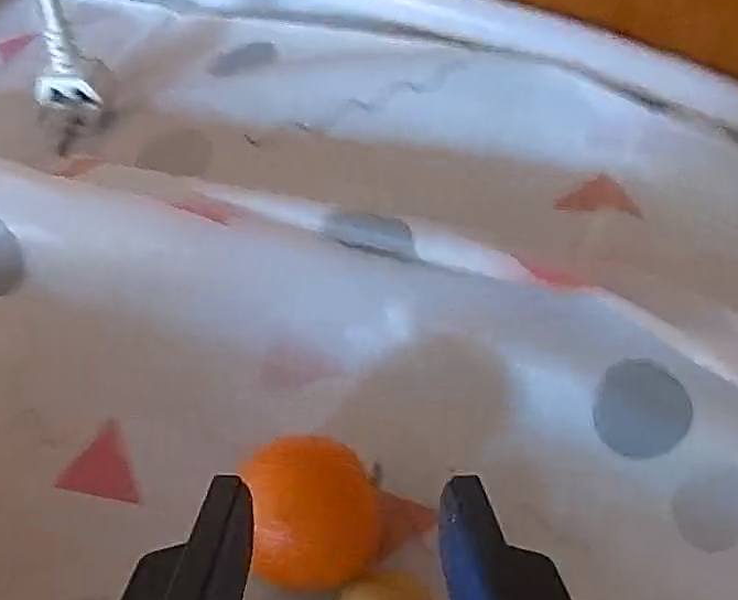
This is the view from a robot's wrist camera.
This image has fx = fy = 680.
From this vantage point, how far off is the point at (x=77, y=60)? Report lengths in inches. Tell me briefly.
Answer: In camera coordinates, the point at (x=77, y=60) has a depth of 9.8 in.
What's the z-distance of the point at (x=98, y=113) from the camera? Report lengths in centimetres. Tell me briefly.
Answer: In this image, the depth of the point at (x=98, y=113) is roughly 26.3 cm.
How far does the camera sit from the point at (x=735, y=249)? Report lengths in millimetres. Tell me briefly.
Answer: The distance from the camera to the point at (x=735, y=249) is 221 mm.
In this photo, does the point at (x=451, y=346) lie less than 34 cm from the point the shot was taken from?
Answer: Yes
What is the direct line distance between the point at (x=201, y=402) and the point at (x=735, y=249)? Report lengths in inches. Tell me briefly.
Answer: The distance of the point at (x=201, y=402) from the point at (x=735, y=249) is about 7.5 in.
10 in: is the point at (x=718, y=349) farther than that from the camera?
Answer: No
